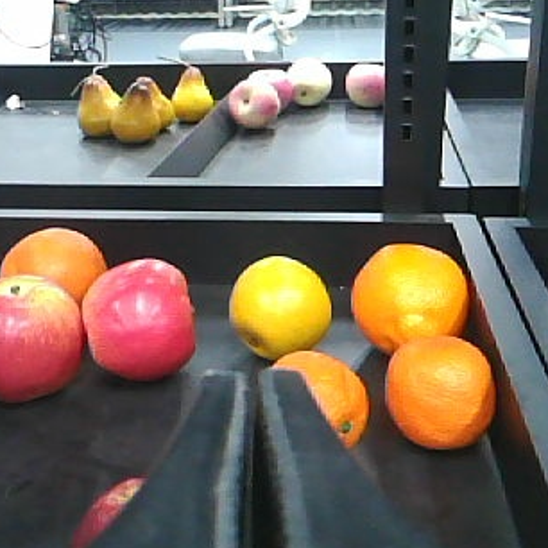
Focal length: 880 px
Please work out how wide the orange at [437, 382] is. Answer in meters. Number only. 0.070
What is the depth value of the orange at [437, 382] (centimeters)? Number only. 57.4
